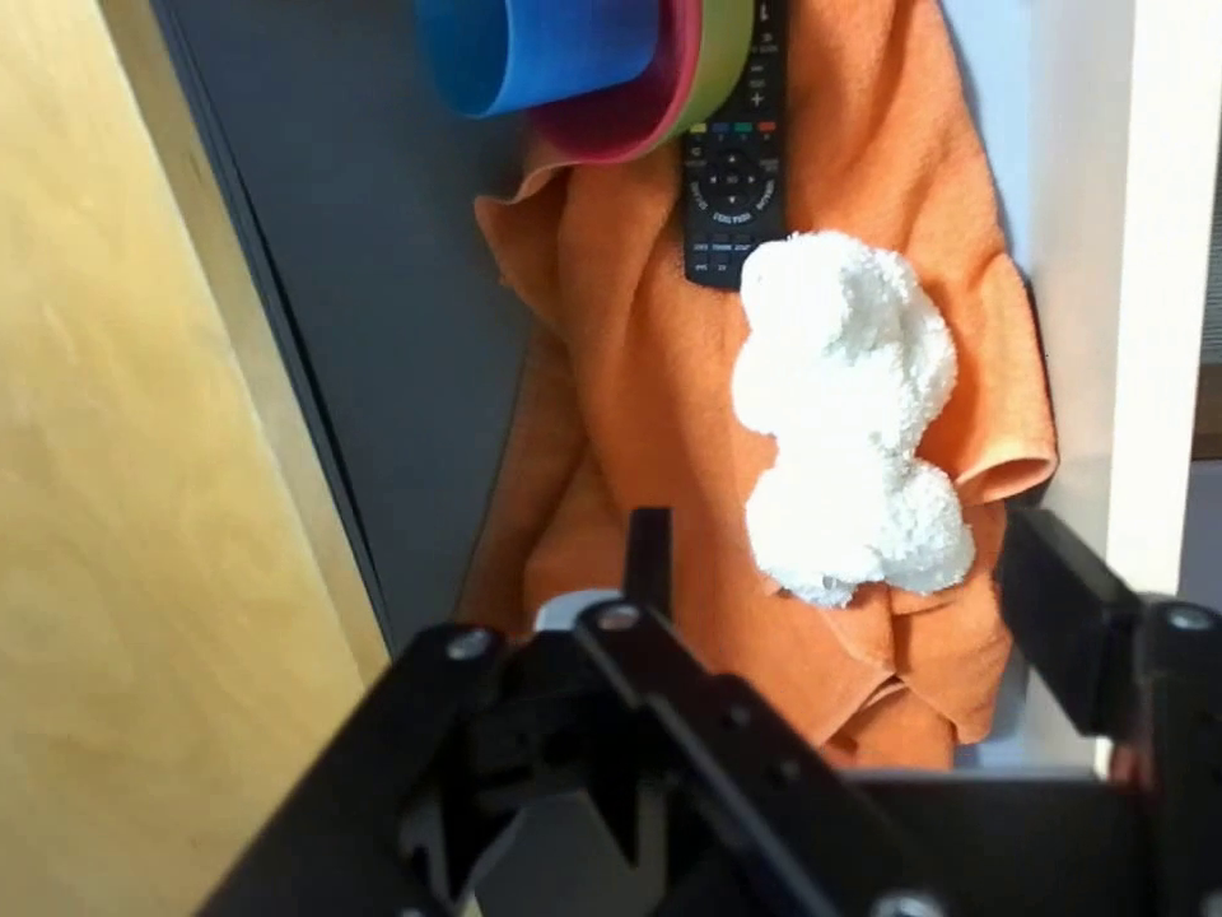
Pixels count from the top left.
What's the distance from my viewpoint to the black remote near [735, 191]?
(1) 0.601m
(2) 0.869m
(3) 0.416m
(3)
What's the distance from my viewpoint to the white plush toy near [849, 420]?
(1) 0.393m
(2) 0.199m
(1)
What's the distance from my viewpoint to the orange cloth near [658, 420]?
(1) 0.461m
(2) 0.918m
(1)
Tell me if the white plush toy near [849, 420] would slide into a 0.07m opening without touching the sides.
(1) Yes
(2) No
(2)
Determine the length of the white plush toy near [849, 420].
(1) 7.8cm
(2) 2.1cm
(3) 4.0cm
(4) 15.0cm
(4)
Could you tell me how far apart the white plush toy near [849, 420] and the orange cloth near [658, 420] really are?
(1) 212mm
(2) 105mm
(2)
